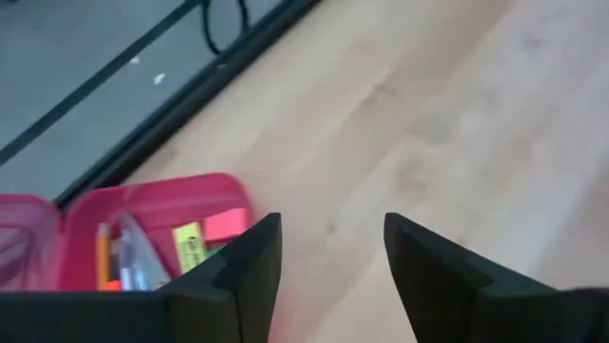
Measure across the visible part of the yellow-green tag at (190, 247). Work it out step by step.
True size ~ 2.3 cm
Opposite edges: (177, 250), (204, 244)
Apparent size = sqrt((204 - 177)**2 + (250 - 244)**2) = 28 px
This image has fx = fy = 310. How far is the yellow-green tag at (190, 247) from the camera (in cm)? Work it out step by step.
Distance from the camera = focal length * true size / apparent size = 310 * 2.3 / 28 = 25.5 cm
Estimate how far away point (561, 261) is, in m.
0.227
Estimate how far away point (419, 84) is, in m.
0.289
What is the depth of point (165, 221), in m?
0.259
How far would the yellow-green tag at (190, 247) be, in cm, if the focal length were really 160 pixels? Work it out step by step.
Distance from the camera = focal length * true size / apparent size = 160 * 2.3 / 28 = 13.1 cm
